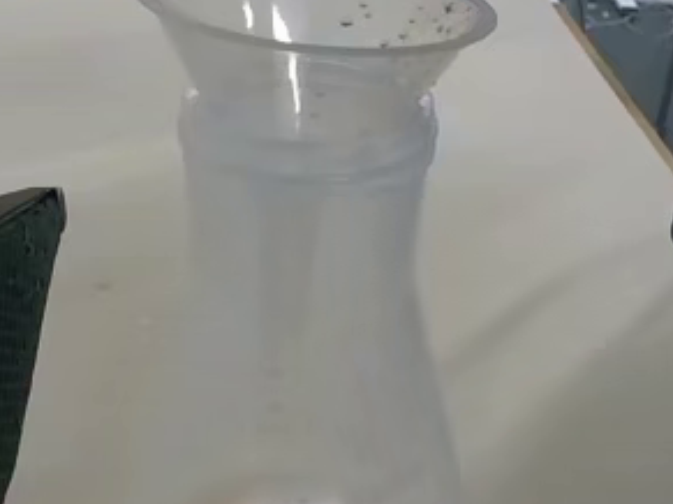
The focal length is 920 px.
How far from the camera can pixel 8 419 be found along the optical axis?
83 millimetres

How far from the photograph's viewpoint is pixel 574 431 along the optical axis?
26.4 centimetres

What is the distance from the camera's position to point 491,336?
299 millimetres

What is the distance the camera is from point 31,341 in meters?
0.091
